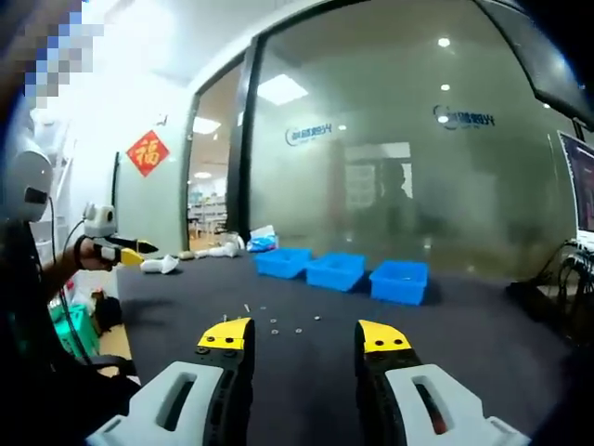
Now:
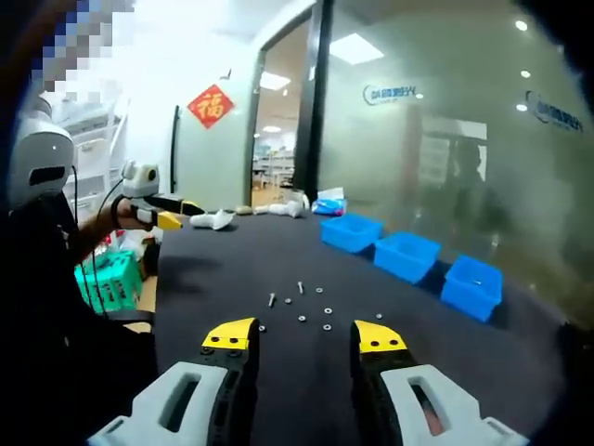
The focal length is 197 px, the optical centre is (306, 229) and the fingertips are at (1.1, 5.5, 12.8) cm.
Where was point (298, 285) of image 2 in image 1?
[244, 306]
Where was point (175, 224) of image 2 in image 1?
[138, 259]
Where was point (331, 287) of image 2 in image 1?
[273, 304]
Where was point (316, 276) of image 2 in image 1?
[259, 299]
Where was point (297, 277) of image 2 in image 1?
[243, 301]
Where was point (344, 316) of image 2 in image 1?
[289, 322]
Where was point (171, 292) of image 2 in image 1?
[139, 327]
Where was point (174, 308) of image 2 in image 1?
[145, 339]
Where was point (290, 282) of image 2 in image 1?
[238, 305]
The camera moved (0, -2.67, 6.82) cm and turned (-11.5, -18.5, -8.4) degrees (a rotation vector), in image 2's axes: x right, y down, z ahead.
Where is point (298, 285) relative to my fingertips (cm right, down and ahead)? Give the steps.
In image 1: (244, 306)
Lens distortion: too large to triangulate
Depth ≈ 31.8 cm
Right of the camera ≈ -1.4 cm
Down from the camera ≈ 9.3 cm
Offset = (right, down, depth) − fingertips = (-1.4, 9.3, 31.8) − (1.1, 5.5, 12.8) = (-2.5, 3.8, 19.0) cm
Would closing now pinch that exact spot? no
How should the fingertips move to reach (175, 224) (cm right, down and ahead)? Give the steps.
In image 1: (138, 259)
Lens distortion: too large to triangulate
Depth ≈ 26.3 cm
Right of the camera ≈ -20.8 cm
Down from the camera ≈ -0.8 cm
Offset = (right, down, depth) − fingertips = (-20.8, -0.8, 26.3) − (1.1, 5.5, 12.8) = (-21.9, -6.3, 13.5) cm
Would closing now pinch that exact spot? no
